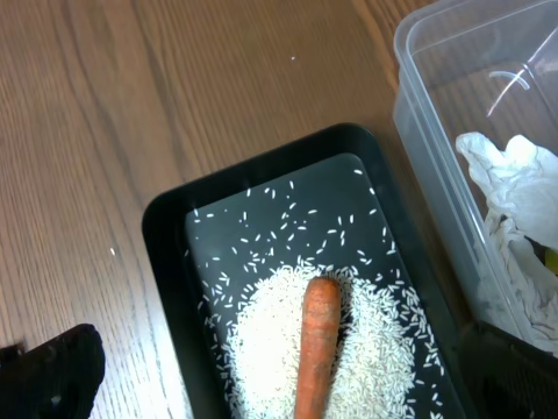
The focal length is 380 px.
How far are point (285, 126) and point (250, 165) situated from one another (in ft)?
0.185

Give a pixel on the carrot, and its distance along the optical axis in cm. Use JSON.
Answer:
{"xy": [317, 339], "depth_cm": 26.7}

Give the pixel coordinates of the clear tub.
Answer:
[426,129]

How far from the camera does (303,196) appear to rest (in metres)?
0.308

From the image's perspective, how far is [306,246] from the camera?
302mm

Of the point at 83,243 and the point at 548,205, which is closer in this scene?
the point at 548,205

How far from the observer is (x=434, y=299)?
274mm

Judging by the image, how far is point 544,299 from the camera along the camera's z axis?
243 mm

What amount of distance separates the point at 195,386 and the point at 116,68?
293mm

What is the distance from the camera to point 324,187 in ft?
1.006

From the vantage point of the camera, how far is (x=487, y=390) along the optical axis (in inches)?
3.18

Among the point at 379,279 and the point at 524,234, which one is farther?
the point at 379,279

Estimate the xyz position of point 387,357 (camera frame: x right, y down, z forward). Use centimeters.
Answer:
(8.1, 11.0, 28.0)

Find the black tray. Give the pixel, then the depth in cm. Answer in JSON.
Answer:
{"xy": [164, 221], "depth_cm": 30.4}

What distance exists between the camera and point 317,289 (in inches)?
10.60

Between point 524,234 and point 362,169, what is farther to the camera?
point 362,169

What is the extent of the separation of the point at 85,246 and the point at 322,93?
0.817 feet

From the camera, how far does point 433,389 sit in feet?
0.897

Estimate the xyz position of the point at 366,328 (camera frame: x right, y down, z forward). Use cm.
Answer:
(6.6, 9.0, 28.5)

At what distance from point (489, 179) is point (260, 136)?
0.591 ft
